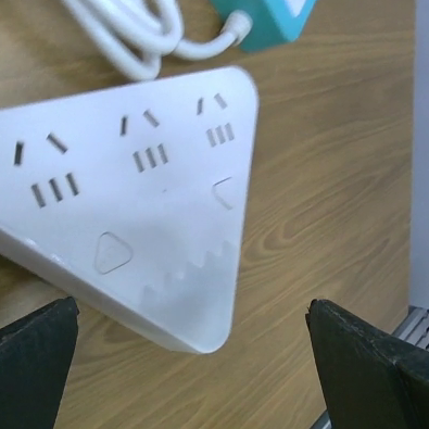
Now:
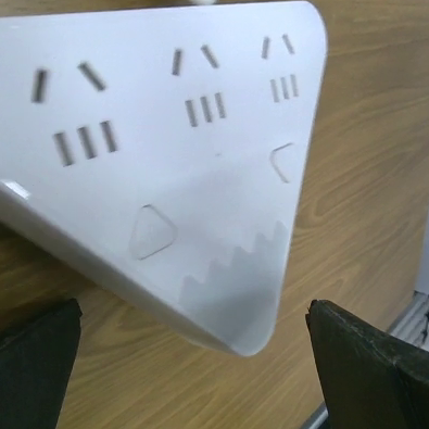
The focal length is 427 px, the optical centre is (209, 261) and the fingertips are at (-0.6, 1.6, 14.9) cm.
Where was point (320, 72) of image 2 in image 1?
[254, 118]
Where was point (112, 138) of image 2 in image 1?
[75, 185]
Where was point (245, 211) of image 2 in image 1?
[193, 233]
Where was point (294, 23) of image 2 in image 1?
[225, 84]
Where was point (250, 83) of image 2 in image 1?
[188, 134]
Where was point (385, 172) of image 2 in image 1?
[353, 195]
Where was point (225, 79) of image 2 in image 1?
[166, 134]
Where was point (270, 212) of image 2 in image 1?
[217, 233]
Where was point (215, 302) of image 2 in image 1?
[172, 306]
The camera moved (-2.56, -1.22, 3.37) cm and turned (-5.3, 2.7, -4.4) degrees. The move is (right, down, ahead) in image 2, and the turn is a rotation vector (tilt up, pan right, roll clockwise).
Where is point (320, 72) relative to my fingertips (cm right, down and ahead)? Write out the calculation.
Same point in image 1: (254, 118)
Lens distortion: small
Without the rotation = (254, 118) rotated by (5.3, -2.7, 4.4) degrees = (248, 77)
Parallax in x = 248 − 320 = -72 px
Pixels from centre = 248 − 209 = 39 px
Depth = (focal length × move right − pixels from centre × move ahead) ÷ parallax = (427 × (-2.56) − 39 × 3.37) ÷ (-72) = (-1093.12 − 131.43) ÷ (-72) = -1224.55 ÷ (-72) = 17.0 cm
Right of the camera ≈ 4.5 cm
Down from the camera ≈ -7.6 cm
From the fingertips = (right, down, depth) − fingertips = (4.5, -7.6, 17.0) − (-0.6, 1.6, 14.9) = (5.1, -9.2, 2.1) cm
Would closing now pinch that exact spot? no
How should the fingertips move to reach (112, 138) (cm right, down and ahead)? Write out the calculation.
Same point in image 1: (75, 185)
Lens distortion: small
Without the rotation = (75, 185) rotated by (5.3, -2.7, 4.4) degrees = (57, 131)
Parallax in x = 57 − 112 = -55 px
Pixels from centre = 57 − 209 = -152 px
Depth = (focal length × move right − pixels from centre × move ahead) ÷ parallax = (427 × (-2.56) − (-152) × 3.37) ÷ (-55) = (-1093.12 − (-512.24)) ÷ (-55) = -580.88 ÷ (-55) = 10.6 cm
Right of the camera = (x − centre x) × depth ÷ focal length = (112 − 209) × 10.6 ÷ 427 = -2.4 cm
Down from the camera = (y − centre y) × depth ÷ focal length = (138 − 261) × 10.6 ÷ 427 = -3.1 cm
From the fingertips = (right, down, depth) − fingertips = (-2.4, -3.1, 10.6) − (-0.6, 1.6, 14.9) = (-1.8, -4.7, -4.3) cm
Would closing now pinch that exact spot? no
